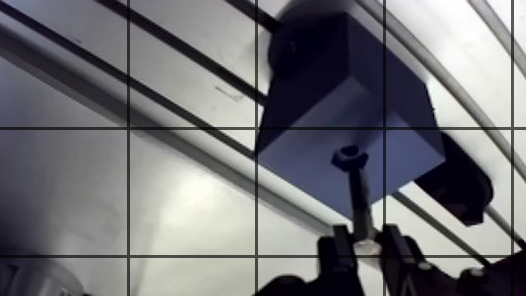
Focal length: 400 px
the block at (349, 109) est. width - 4.4 inches
